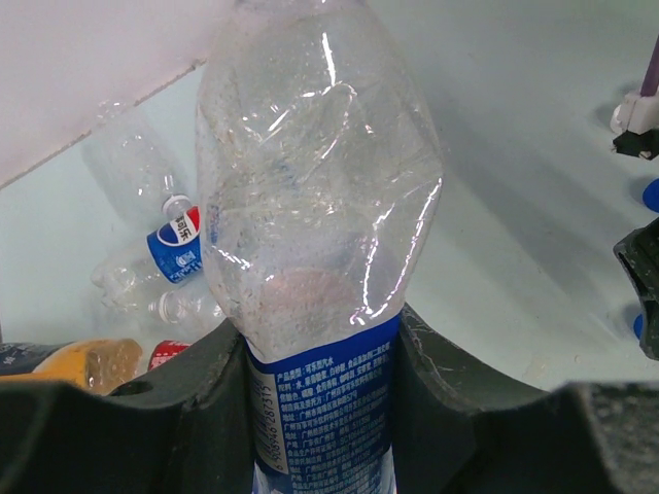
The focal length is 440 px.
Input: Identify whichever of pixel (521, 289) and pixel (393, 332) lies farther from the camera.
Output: pixel (521, 289)
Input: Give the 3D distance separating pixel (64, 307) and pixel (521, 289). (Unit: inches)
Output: 19.1 inches
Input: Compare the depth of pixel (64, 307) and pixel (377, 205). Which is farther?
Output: pixel (64, 307)
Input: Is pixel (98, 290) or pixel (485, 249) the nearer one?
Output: pixel (485, 249)
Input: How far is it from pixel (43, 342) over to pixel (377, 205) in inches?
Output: 20.6 inches
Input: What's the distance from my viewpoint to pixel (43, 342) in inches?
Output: 19.3 inches
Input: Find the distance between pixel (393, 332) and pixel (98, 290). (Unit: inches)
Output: 19.0 inches
